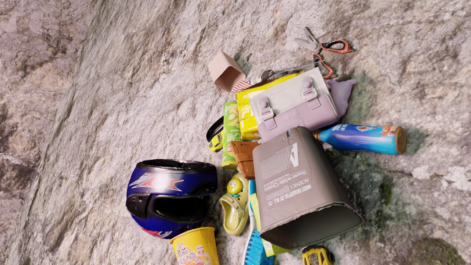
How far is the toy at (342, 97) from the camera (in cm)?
88.2
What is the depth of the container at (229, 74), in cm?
119.1
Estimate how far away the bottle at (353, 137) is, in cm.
80.4
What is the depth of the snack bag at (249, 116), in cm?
99.3
